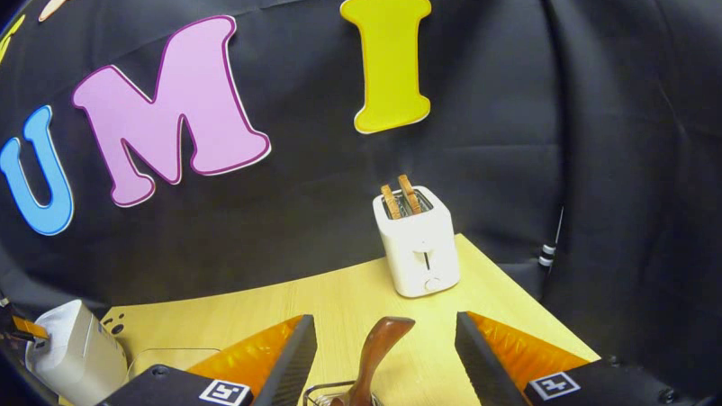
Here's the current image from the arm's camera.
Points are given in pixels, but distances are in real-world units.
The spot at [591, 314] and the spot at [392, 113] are 68.0 centimeters apart.
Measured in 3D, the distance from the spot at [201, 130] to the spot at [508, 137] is 59.8 centimeters.
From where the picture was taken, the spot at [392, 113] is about 52.0 centimeters away.
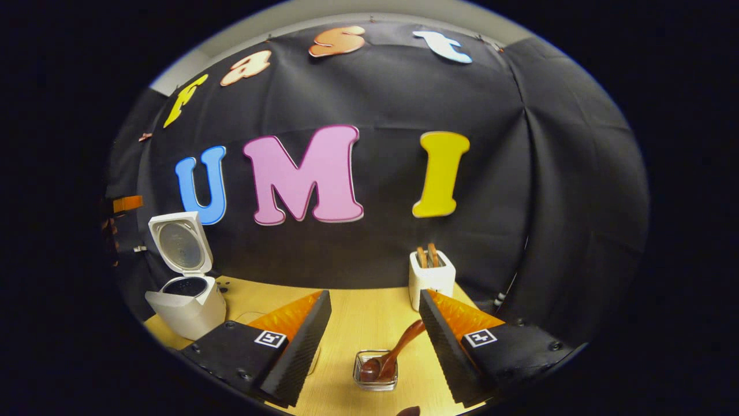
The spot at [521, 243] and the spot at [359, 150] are 67.5 centimeters apart.
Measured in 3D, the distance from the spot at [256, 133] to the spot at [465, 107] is 67.2 centimeters.
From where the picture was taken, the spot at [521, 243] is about 51.6 centimeters away.
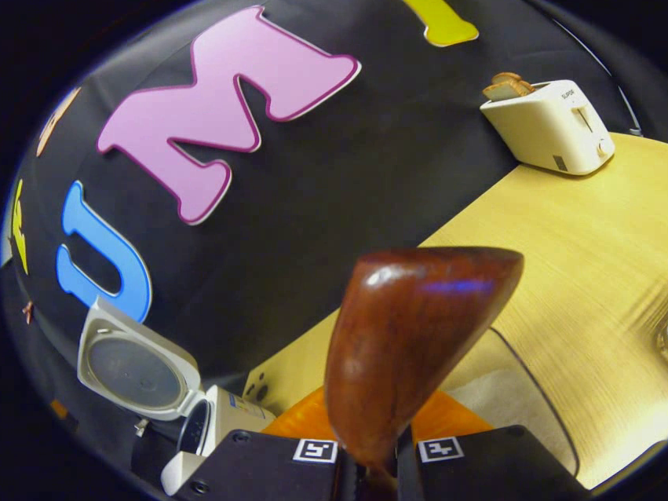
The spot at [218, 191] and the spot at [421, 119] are 34.0 centimeters apart.
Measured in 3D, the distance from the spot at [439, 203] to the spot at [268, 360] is 62.1 centimeters.
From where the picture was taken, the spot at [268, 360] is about 62.9 centimeters away.
